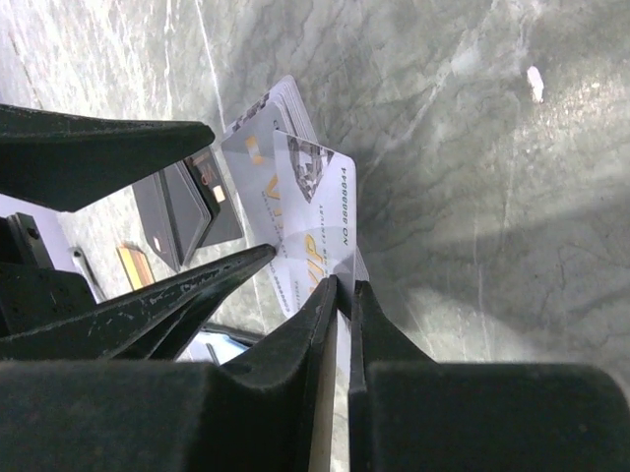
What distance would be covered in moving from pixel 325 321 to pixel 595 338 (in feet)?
0.228

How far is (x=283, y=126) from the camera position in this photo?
162 millimetres

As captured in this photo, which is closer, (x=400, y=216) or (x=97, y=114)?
(x=400, y=216)

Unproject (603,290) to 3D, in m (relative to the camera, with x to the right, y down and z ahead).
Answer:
(0.070, 0.013, 0.096)

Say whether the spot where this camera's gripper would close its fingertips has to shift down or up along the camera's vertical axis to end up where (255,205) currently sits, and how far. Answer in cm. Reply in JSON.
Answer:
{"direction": "up", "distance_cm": 3.1}

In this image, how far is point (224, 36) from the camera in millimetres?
188

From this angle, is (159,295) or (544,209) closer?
(544,209)

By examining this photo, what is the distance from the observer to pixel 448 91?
0.369 feet

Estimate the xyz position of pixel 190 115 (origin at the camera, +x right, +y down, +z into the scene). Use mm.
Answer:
(-67, -66, 241)

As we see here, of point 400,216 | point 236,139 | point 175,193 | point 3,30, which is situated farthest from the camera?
point 3,30

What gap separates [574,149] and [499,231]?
3.0cm

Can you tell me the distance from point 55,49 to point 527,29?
44.4 cm

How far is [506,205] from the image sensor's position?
0.110 m

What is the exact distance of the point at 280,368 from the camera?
2.96 inches

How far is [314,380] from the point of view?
0.073 metres

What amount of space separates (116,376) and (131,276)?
452 millimetres

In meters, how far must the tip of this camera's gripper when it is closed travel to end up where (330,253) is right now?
0.014

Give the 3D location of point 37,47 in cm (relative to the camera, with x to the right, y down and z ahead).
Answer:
(-27.5, -18.9, 45.6)

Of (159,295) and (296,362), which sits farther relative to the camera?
(159,295)

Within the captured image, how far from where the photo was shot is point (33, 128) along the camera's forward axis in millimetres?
157

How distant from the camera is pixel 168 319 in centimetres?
16.7

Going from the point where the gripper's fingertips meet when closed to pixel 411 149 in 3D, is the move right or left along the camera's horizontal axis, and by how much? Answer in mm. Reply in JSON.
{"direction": "right", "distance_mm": 19}

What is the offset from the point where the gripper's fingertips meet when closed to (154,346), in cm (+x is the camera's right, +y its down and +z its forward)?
(-7.1, 2.4, 1.9)

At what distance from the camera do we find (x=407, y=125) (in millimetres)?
127

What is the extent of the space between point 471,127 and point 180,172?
0.196 metres

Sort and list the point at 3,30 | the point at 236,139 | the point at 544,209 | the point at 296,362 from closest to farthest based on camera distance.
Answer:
the point at 296,362 < the point at 544,209 < the point at 236,139 < the point at 3,30

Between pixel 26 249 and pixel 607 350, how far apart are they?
215 mm
